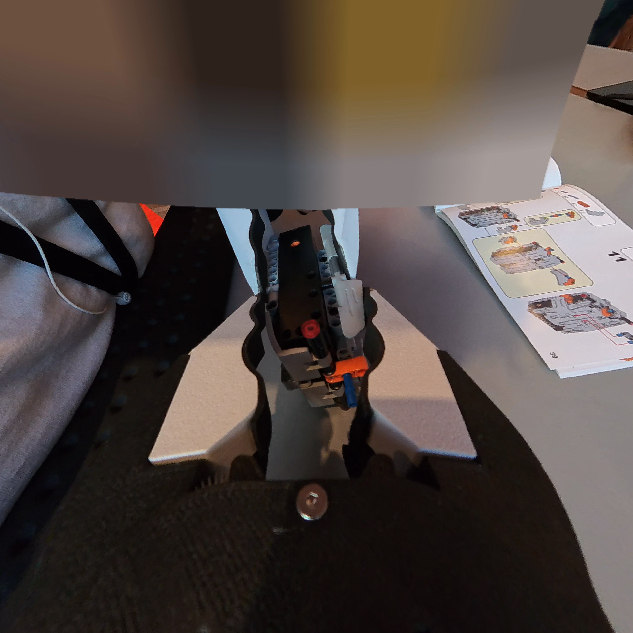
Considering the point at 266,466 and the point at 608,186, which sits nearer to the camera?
the point at 266,466

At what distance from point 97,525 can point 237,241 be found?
13.4 centimetres

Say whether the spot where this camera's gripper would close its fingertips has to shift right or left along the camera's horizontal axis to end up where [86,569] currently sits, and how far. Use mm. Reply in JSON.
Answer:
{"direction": "left", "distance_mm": 37}

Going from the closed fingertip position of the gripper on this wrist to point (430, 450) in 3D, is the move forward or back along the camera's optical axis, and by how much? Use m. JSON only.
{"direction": "back", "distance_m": 0.091}

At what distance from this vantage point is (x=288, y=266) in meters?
0.164

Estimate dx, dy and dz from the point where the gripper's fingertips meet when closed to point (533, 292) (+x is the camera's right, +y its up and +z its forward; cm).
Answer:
(16.0, 0.4, 4.0)

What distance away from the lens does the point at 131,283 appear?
23.7 centimetres

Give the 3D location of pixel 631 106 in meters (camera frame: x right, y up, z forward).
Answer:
(0.407, 0.271, 0.343)

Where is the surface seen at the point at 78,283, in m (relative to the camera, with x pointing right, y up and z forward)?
(-0.167, 0.024, 0.187)

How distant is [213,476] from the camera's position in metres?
0.065

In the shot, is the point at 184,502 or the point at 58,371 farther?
the point at 58,371

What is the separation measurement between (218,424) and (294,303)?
0.081m

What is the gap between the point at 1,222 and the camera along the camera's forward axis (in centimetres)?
14.3

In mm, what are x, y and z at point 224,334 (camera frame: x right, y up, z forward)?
(-35, -7, 101)

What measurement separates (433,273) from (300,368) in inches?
6.14

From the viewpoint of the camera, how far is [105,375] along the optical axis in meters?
0.187

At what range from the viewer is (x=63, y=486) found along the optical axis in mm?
144

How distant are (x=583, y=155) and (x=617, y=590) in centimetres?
38.5

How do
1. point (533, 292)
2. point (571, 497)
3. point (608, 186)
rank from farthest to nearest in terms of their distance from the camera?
point (608, 186), point (533, 292), point (571, 497)

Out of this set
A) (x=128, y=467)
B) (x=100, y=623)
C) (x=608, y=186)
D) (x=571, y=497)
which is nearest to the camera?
(x=100, y=623)

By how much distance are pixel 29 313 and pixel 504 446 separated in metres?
0.228

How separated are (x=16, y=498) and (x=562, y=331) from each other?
332 mm

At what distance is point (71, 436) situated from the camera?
0.530 ft

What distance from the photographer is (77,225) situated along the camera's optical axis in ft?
0.625

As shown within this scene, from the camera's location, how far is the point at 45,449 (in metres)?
0.151

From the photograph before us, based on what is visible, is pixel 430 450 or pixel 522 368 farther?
pixel 522 368

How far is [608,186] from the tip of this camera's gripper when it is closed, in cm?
31.7
